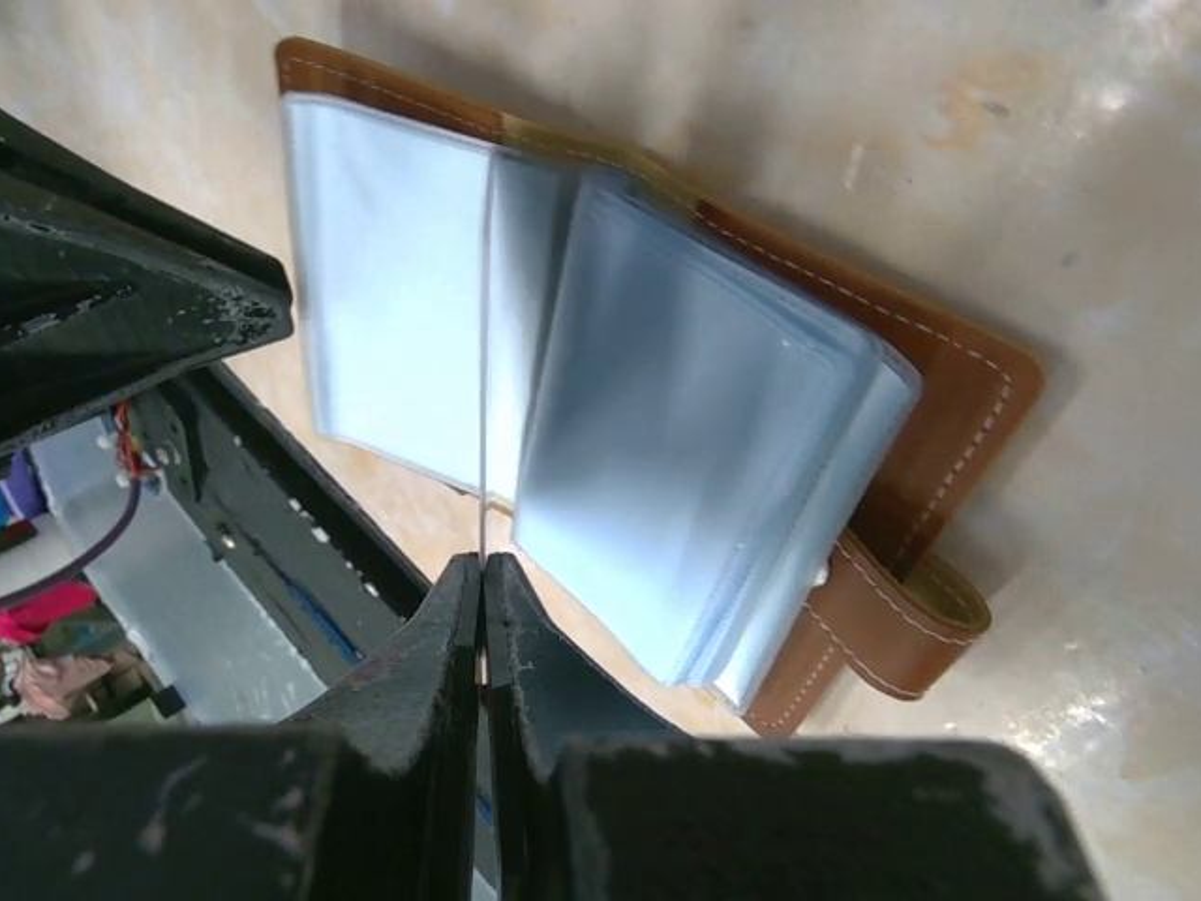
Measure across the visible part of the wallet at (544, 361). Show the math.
True size ≈ 15.0 cm
Edge pixels: (293, 232), (956, 573)
Size in the image = √((956 − 293)² + (573 − 232)²) = 746 px
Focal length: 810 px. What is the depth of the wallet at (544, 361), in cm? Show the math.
Distance = focal length × true size ÷ size in the image = 810 × 15.0 ÷ 746 = 16.3 cm
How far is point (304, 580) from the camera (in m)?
0.379
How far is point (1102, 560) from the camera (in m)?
0.117
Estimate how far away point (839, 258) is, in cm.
12.5
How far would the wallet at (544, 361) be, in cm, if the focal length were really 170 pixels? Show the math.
Distance = focal length × true size ÷ size in the image = 170 × 15.0 ÷ 746 = 3.4 cm
